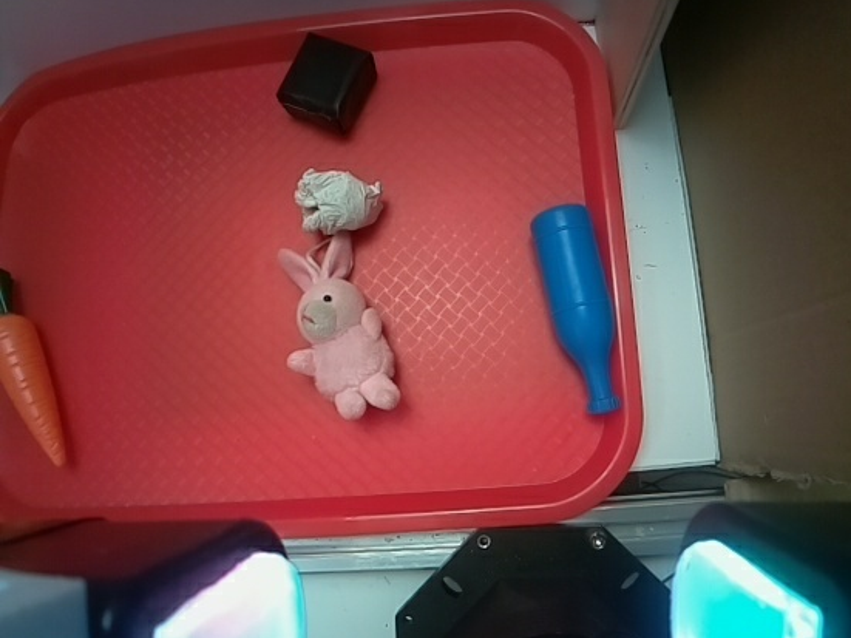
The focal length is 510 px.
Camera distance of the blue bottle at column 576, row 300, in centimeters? 26
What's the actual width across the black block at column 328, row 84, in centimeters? 5
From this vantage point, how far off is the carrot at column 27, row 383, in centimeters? 27
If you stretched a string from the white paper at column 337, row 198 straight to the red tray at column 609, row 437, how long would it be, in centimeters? 19
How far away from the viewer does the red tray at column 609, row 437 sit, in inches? 11
